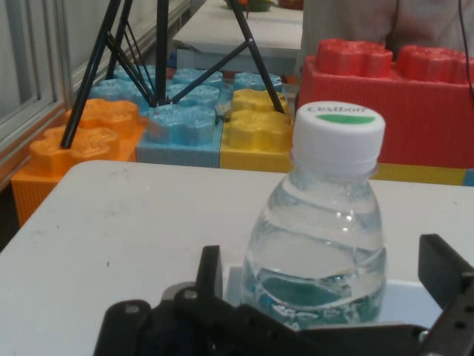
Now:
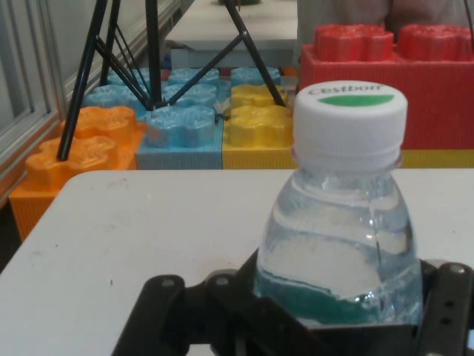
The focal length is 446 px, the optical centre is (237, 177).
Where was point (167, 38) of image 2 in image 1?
[174, 38]
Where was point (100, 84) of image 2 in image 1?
[106, 77]
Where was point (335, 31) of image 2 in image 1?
[337, 46]
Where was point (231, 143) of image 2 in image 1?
[229, 144]
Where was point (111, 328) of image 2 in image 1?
[105, 304]
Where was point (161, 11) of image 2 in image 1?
[170, 10]
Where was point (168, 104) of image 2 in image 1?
[171, 103]
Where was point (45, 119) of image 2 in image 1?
[51, 107]
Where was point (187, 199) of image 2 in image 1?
[183, 194]
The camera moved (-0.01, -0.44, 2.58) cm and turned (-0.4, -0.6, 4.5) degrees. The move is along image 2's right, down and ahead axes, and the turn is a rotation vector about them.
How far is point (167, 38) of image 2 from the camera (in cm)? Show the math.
Same point in image 1: (174, 38)
Lens distortion: small
Corrected for the turn = (174, 38) rotated by (0.4, 0.6, -4.5) degrees = (168, 40)
Disparity in y = 40 - 38 = 2 px, too small to triangulate
Depth by eye: about 120.1 cm
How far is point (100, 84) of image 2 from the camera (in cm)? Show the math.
Same point in image 1: (106, 77)
Lens distortion: small
Corrected for the turn = (106, 77) rotated by (0.4, 0.6, -4.5) degrees = (103, 84)
Disparity in x = 103 - 100 = 3 px, too small to triangulate
Depth by eye: about 102.1 cm
